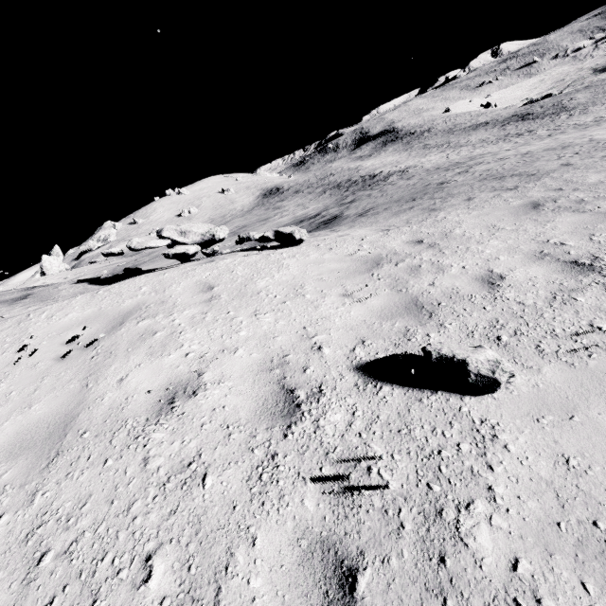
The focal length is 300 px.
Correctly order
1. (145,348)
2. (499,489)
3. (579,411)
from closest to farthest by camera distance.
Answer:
(499,489) → (579,411) → (145,348)

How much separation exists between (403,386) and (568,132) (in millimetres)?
47063

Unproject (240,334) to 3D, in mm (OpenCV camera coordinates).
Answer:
(-799, 409, 3904)

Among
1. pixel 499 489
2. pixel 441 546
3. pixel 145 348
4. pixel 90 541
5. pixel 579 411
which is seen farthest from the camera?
pixel 145 348

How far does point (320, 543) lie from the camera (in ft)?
6.29

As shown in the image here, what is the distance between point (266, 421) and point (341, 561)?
3.90ft

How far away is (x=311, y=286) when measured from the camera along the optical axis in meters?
4.96

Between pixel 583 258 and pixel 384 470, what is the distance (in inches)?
164

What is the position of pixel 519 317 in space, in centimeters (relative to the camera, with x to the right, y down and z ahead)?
(240, 16, 337)

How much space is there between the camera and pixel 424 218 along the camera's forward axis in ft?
26.2

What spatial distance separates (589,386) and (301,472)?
237 cm

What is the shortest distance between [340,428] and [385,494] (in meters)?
0.66

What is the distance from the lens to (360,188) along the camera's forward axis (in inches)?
1848

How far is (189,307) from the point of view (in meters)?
4.55

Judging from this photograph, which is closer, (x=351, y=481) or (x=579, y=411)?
(x=351, y=481)

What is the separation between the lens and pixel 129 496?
2252mm

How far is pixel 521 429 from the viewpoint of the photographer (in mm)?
2238

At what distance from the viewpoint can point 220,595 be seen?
174 centimetres

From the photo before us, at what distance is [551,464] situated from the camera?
1.98m

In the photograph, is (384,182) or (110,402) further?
(384,182)

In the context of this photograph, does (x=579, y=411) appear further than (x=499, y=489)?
Yes

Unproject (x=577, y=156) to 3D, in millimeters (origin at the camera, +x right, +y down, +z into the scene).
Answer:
(10135, -5409, 11203)

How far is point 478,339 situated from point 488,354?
2.04ft
